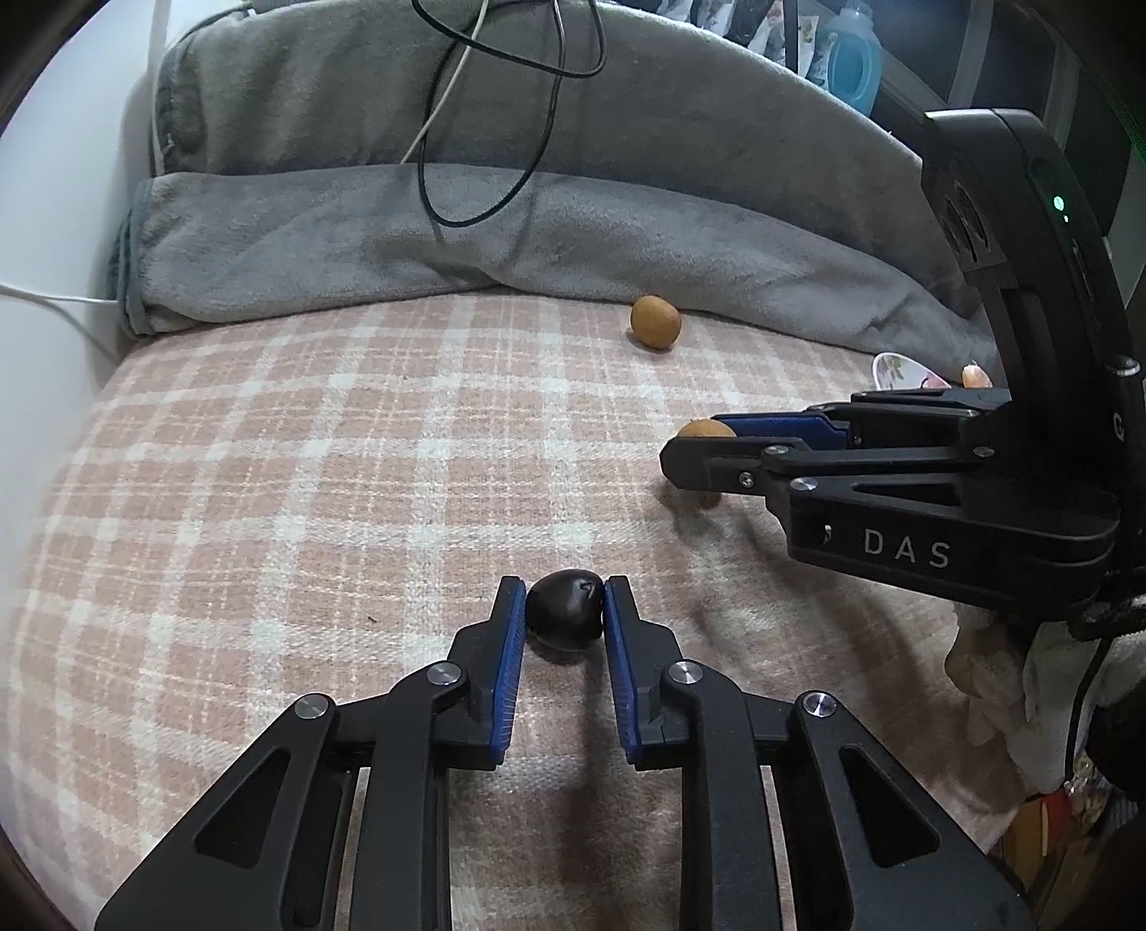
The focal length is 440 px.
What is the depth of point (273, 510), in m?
0.130
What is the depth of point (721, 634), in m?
0.134
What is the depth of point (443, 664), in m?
0.080
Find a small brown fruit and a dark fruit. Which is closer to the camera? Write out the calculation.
Small brown fruit: at (654, 321), depth ≈ 21.9 cm
Dark fruit: at (563, 602), depth ≈ 11.2 cm
Compare the depths: 11.2 < 21.9
Answer: dark fruit
